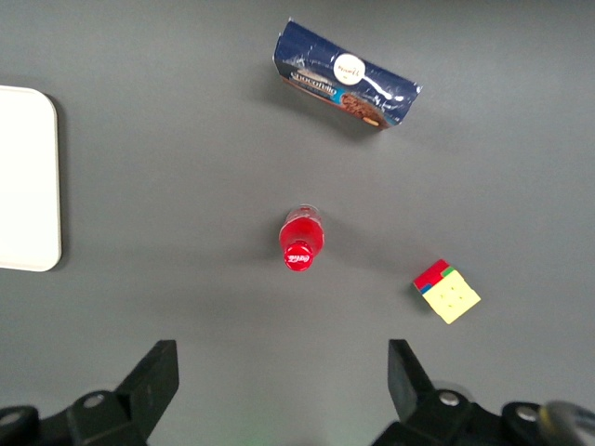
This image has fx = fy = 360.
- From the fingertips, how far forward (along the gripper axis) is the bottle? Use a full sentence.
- The forward distance from the fingertips along the approach axis to the bottle is 217 mm.
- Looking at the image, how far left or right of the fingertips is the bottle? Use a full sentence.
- To line the gripper up with the bottle, it needs to move 9 mm right.
